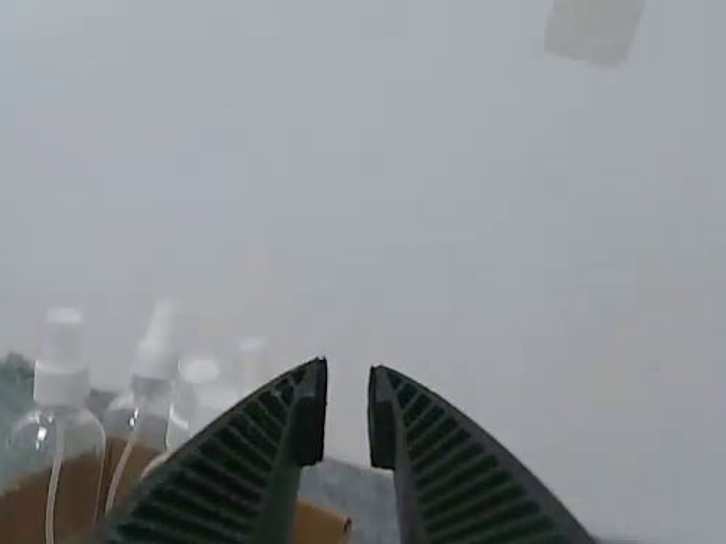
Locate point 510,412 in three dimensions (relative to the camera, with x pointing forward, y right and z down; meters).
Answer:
(0.477, 0.109, 0.103)

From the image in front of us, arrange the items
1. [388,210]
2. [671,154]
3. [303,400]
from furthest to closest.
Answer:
[388,210] → [671,154] → [303,400]

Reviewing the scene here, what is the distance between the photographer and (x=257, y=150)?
513 mm

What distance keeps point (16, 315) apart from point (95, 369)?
0.089m

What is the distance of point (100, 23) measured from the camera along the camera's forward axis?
0.543m

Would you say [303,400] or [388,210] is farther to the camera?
[388,210]

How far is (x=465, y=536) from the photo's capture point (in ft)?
0.273

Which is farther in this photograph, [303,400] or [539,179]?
[539,179]

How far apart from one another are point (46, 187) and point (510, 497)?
569mm

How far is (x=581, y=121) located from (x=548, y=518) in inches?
15.88

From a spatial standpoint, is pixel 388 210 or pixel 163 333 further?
pixel 388 210

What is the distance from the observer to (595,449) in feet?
1.518

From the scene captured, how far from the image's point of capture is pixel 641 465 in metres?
0.455

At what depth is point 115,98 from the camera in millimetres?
544

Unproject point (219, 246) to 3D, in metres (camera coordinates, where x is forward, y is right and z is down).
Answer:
(0.528, -0.115, -0.020)

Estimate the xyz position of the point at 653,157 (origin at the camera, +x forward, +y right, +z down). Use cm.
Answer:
(42.9, 19.7, -7.8)

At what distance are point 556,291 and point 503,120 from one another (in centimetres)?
12.9

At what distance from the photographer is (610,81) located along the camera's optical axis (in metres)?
0.433

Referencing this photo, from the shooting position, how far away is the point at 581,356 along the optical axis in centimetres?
45.7

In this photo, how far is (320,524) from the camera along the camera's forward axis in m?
0.344

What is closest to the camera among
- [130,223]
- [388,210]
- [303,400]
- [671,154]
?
[303,400]

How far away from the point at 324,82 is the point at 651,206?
0.255m

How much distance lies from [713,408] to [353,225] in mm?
284
